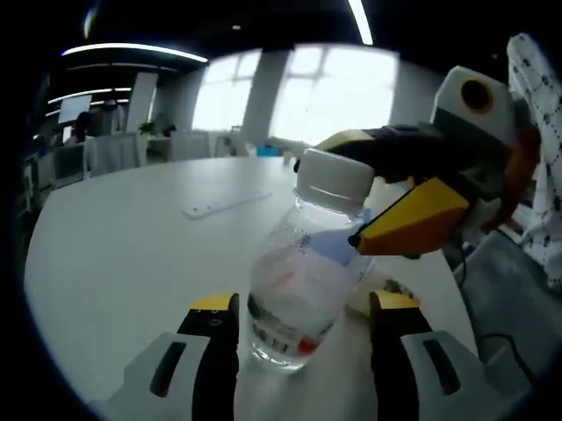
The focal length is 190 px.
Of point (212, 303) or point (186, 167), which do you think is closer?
point (212, 303)

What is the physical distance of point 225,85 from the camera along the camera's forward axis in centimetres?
287.5

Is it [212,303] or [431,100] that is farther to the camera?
[431,100]

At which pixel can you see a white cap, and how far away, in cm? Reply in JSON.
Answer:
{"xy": [332, 178], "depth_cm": 7.1}

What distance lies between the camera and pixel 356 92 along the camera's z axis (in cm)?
208.5

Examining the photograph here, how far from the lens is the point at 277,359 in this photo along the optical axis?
108mm

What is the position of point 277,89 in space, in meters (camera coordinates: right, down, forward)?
(-0.339, -2.052, 2.511)

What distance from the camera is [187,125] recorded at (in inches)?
137.64

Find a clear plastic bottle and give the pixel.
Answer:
[303,281]

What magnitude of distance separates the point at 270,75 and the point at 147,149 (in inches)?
131.07

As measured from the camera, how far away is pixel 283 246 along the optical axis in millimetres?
87

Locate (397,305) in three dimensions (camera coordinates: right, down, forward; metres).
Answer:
(0.051, 0.047, 0.079)

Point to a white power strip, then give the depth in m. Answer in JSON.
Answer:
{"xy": [225, 204], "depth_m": 0.433}

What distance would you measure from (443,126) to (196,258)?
32.7 cm

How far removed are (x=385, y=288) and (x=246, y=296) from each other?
0.164 metres

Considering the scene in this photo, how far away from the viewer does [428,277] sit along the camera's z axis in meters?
0.313

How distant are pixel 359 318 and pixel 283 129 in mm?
2919

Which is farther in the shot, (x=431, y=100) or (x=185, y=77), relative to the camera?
(x=185, y=77)

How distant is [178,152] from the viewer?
3.924 ft

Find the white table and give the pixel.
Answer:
(123, 254)

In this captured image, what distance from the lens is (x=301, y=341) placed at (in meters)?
0.092
